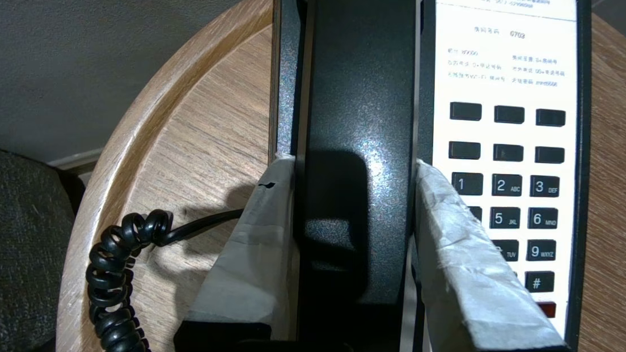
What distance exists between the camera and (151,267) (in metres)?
0.181

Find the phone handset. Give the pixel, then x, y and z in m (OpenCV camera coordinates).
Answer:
(358,92), at (0.012, -0.022, 0.099)

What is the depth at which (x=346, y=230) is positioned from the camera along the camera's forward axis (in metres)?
0.095

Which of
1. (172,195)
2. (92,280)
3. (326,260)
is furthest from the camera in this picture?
(172,195)

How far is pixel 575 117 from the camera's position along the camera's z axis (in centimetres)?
17.6

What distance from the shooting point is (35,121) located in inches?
18.64

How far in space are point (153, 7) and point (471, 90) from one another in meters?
0.299

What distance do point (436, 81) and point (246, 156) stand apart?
0.099 meters

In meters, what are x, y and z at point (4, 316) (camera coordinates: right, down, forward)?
(-0.306, 0.140, 0.367)

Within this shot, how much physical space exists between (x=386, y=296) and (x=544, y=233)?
122 mm

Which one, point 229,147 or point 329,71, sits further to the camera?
point 229,147

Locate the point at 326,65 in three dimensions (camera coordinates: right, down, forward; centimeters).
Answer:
(0.4, -3.0, 10.0)

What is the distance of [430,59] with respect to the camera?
16.2 centimetres

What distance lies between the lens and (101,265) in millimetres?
158

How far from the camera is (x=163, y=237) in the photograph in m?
0.169

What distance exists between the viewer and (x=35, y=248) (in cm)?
46.4

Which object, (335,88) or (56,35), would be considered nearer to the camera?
(335,88)

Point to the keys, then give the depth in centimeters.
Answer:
(506,218), 16.8 centimeters
